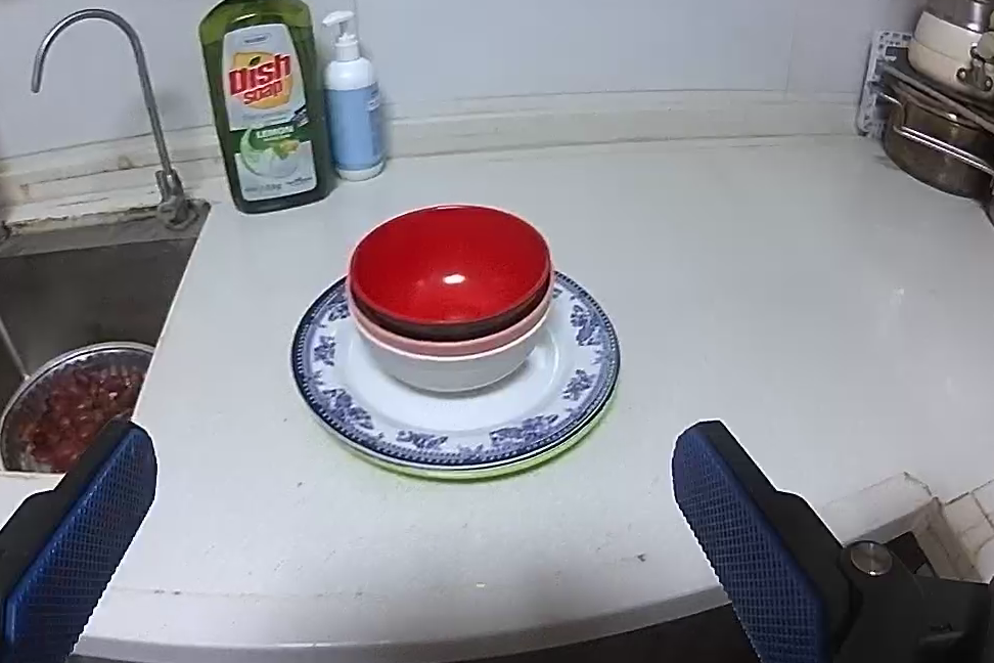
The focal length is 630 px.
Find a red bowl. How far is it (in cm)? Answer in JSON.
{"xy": [441, 273], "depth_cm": 41.5}
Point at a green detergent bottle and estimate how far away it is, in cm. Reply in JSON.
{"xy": [259, 33], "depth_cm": 53.2}
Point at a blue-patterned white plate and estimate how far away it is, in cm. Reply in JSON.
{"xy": [509, 426], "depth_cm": 35.1}
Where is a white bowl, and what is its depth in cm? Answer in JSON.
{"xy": [435, 374], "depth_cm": 34.7}
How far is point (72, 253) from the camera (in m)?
0.63
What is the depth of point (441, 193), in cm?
64.2
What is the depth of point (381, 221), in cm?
60.3
